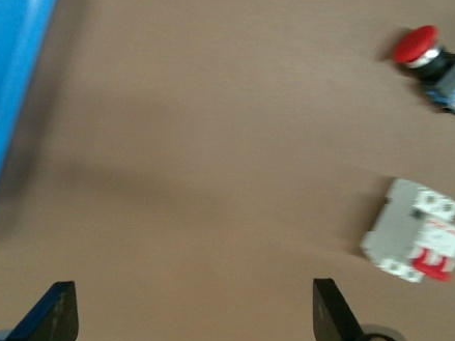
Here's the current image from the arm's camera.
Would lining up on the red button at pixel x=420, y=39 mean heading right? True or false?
true
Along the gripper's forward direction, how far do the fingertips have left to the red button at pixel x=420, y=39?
17.1 cm more.
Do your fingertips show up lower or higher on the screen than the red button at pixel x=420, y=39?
In the photo, the fingertips appear lower than the red button at pixel x=420, y=39.
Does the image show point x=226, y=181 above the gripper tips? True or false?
True.
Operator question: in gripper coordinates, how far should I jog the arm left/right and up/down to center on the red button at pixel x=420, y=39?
Move the gripper 17.3 cm right and 12.2 cm up.
